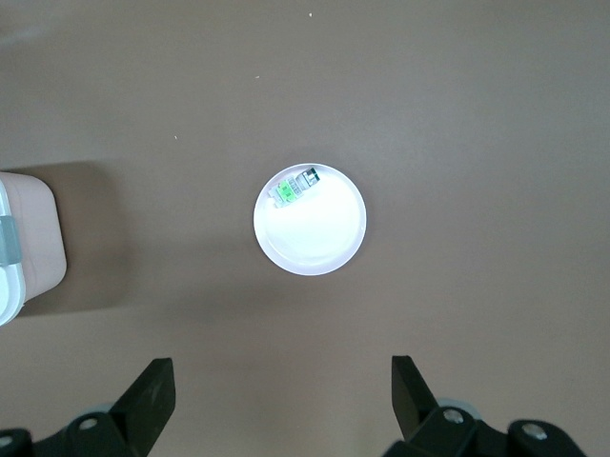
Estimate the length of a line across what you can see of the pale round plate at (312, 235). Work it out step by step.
True size ≈ 18.3 cm
Edge pixels: (254, 219), (365, 219)
Size in pixels = 365 - 254 = 111 px
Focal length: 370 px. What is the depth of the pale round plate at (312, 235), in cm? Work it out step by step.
Distance = focal length × true size / size in pixels = 370 × 18.3 / 111 = 61.0 cm
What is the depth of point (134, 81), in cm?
60.0
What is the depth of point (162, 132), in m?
0.608
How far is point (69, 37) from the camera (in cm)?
59.5
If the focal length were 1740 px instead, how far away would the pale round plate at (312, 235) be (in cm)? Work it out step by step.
Distance = focal length × true size / size in pixels = 1740 × 18.3 / 111 = 286.9 cm
